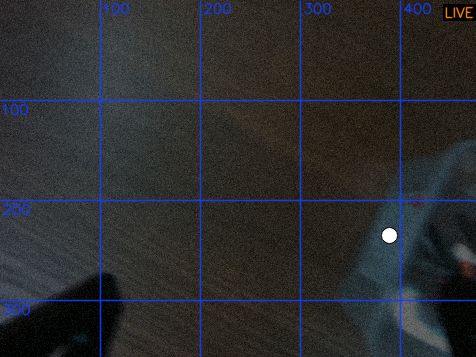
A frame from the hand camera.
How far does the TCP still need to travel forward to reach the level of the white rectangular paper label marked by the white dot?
161 mm.

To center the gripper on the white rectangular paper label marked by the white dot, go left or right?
Right.

